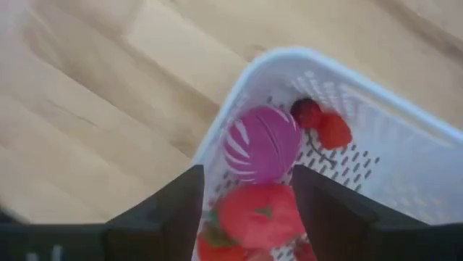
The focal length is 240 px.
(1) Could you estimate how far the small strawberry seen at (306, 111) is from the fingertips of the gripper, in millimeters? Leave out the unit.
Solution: 86
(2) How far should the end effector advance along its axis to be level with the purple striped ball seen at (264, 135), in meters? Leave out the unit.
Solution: 0.043
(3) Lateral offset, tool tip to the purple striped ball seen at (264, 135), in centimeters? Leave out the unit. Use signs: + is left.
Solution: -1.1
